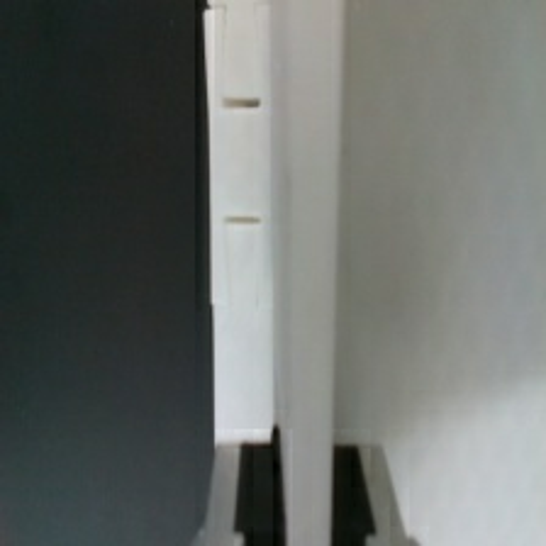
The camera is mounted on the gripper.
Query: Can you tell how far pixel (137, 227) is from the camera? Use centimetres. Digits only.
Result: 15.8
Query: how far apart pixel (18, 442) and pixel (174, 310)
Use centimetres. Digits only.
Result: 9.0
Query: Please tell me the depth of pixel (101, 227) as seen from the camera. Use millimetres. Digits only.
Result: 161
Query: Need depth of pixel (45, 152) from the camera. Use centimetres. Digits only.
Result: 16.3
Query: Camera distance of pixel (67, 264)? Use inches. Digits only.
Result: 6.5
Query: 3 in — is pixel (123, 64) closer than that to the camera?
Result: no
